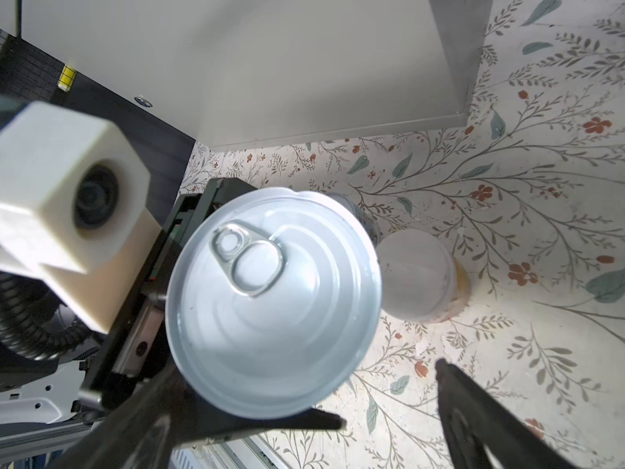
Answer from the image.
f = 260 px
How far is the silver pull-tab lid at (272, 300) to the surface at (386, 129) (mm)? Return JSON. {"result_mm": 293}
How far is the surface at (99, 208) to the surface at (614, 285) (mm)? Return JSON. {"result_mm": 299}
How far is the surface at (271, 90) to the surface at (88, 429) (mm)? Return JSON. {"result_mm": 484}
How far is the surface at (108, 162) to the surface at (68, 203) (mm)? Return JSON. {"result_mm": 18}
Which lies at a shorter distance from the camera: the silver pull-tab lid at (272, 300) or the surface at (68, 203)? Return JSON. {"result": "surface at (68, 203)"}
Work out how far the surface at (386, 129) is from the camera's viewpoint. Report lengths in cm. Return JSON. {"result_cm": 32.5}
